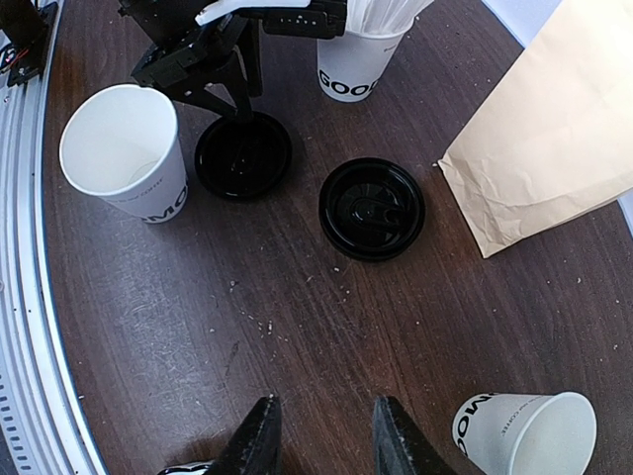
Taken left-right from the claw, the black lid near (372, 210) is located 4.2 cm to the right.
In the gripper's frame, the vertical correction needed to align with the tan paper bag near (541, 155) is 5.9 cm up.
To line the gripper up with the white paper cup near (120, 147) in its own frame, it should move 16.8 cm to the left and 5.8 cm up.
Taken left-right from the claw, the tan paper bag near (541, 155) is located 15.1 cm to the right.
